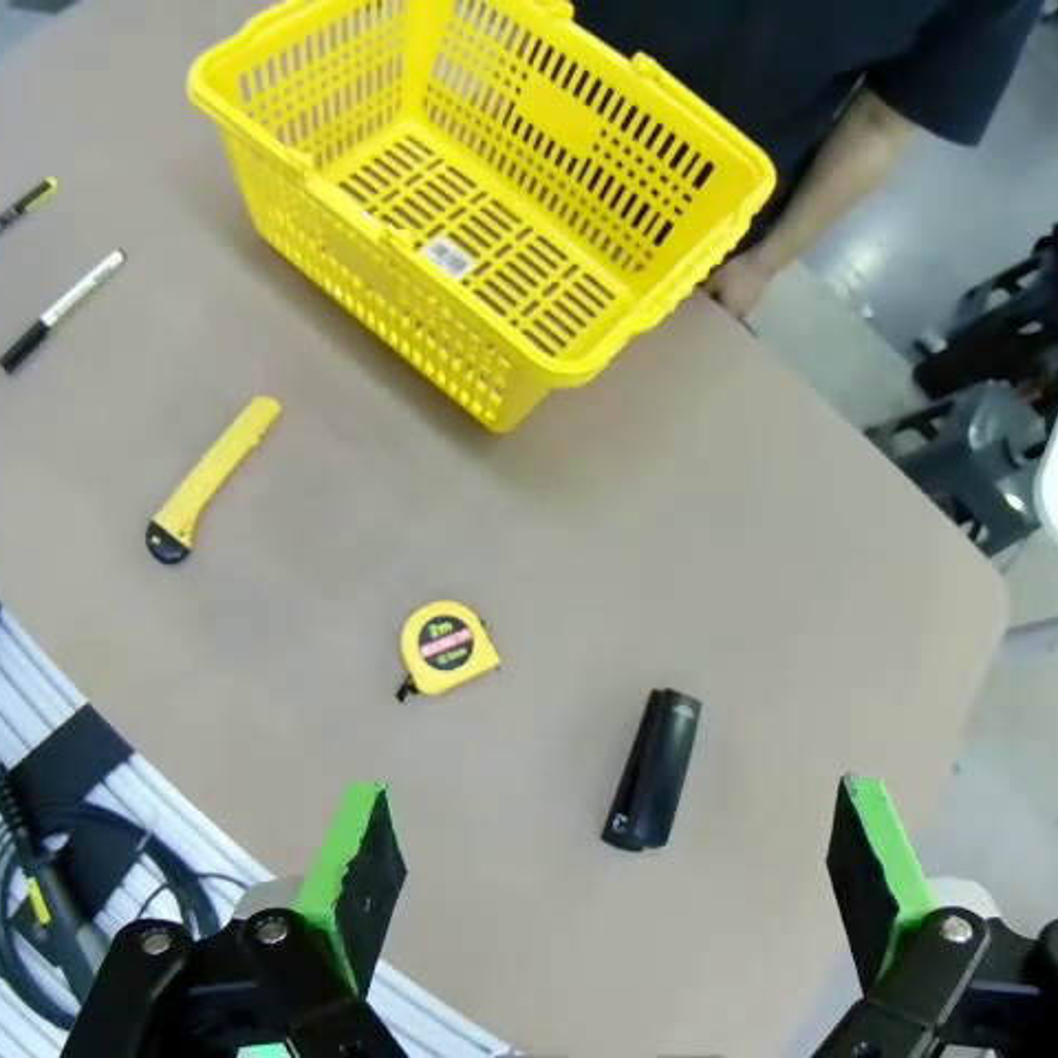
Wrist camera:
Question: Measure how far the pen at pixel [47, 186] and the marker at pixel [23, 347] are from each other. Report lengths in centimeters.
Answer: 17.2

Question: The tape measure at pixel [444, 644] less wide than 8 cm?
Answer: yes

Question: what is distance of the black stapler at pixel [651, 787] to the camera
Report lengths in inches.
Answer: 21.1

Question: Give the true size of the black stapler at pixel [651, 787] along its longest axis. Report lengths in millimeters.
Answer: 115

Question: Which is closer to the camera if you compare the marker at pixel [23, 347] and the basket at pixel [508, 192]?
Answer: marker

